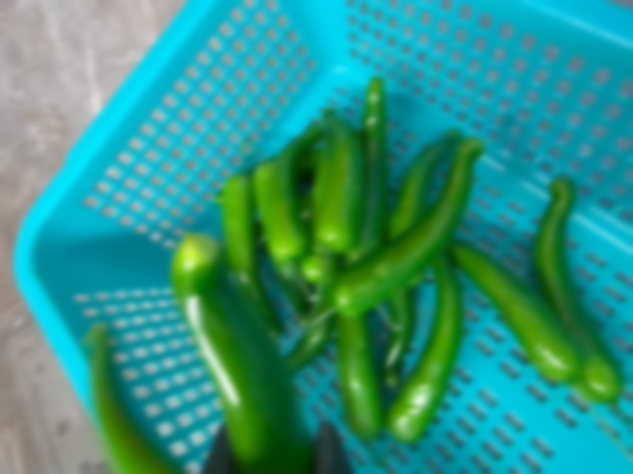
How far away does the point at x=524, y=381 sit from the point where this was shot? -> 243mm
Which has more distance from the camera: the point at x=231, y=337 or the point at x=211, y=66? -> the point at x=211, y=66
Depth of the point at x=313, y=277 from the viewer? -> 238mm
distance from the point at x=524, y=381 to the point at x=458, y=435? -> 44mm
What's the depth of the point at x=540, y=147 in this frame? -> 236mm
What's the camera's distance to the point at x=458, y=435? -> 246mm
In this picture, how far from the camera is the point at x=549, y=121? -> 217mm
